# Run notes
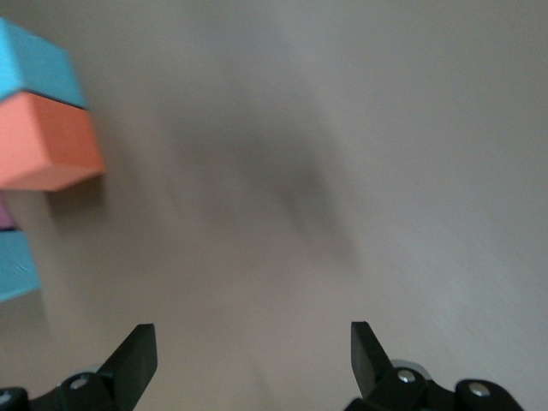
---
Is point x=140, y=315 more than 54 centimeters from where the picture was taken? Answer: No.
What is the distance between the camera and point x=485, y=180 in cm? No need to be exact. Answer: 24 centimeters from the camera.
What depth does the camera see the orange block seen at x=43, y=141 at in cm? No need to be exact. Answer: I'd estimate 26 centimeters.
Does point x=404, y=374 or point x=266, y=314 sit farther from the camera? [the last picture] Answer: That's point x=266, y=314.
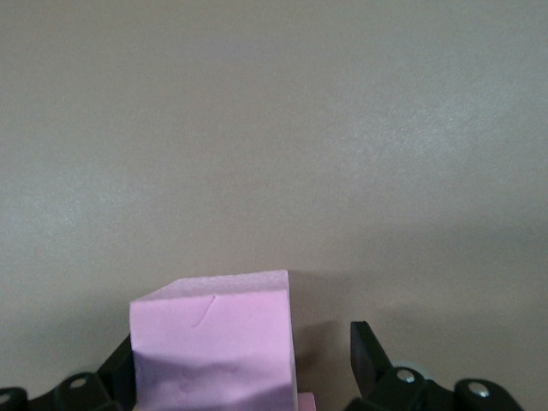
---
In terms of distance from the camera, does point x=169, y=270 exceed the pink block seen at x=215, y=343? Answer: Yes.
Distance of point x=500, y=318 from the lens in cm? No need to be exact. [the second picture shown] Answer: About 18 centimeters.
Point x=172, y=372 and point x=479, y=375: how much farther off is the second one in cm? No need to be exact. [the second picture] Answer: Around 6 centimeters deeper.
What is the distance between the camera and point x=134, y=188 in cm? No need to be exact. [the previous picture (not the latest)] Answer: It's 31 centimeters away.
